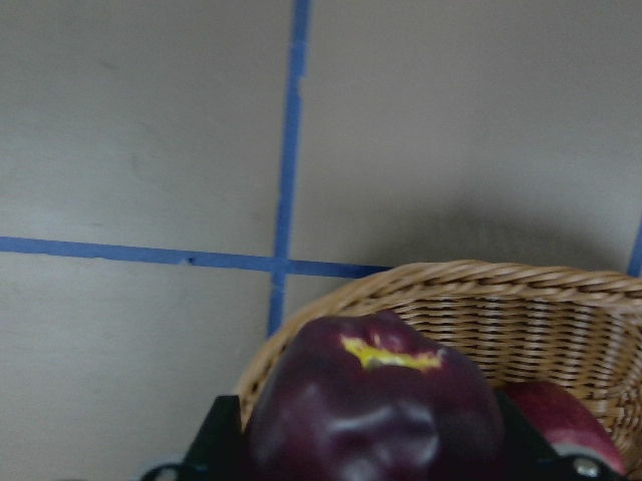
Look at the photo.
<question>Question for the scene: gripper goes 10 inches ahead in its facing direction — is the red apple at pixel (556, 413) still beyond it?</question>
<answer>no</answer>
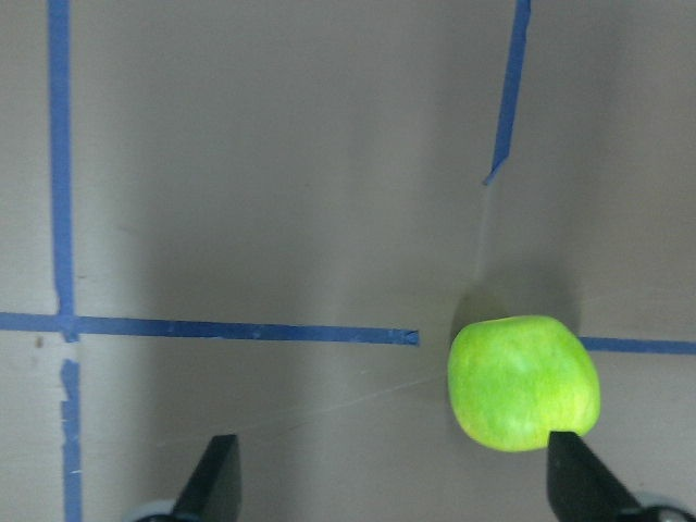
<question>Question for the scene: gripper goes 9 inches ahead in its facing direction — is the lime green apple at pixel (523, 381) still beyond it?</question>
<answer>no</answer>
